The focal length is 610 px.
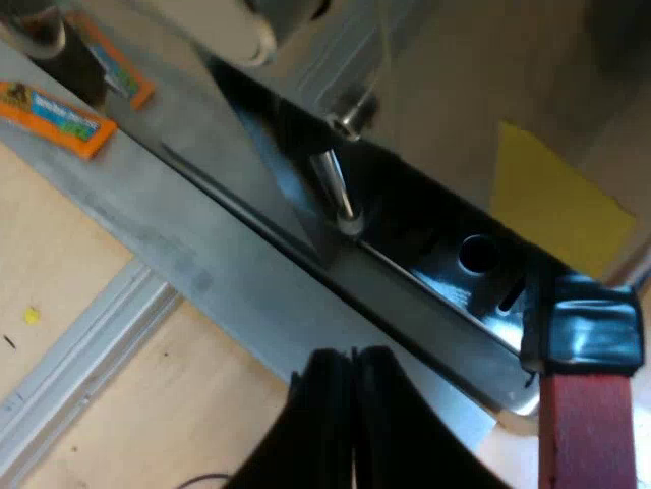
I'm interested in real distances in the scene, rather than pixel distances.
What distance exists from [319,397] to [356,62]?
0.208ft

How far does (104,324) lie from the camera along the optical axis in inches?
13.94

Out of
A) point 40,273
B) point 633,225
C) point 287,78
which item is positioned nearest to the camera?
point 633,225

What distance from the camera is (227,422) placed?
1.164ft

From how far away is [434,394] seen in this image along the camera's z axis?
0.952 ft

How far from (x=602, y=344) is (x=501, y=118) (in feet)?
0.299

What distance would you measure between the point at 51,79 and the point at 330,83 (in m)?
0.319

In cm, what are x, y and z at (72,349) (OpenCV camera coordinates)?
(-14.8, 5.1, 35.3)

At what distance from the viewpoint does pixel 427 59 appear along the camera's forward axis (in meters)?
0.103

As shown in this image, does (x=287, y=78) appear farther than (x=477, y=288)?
No

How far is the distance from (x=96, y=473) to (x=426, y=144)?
1.041 ft

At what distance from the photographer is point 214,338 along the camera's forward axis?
372mm

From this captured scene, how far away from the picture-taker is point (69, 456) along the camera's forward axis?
1.193 ft

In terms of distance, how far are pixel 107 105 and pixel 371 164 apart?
0.594 feet

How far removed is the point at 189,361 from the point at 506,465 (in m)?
0.188

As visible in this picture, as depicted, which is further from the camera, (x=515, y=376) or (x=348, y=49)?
(x=515, y=376)

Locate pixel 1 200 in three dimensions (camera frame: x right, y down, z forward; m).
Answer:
(-0.230, -0.042, 0.430)

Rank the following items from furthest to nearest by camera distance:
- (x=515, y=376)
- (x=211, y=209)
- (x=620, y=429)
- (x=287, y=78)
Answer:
(x=211, y=209) > (x=515, y=376) > (x=620, y=429) > (x=287, y=78)

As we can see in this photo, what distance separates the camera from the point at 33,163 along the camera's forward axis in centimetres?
37.2

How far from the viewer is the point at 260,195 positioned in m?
0.318

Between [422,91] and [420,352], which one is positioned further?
[420,352]

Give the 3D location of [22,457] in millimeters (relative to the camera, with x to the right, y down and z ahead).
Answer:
(-173, 110, 346)

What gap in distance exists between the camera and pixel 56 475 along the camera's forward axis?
36.2 cm
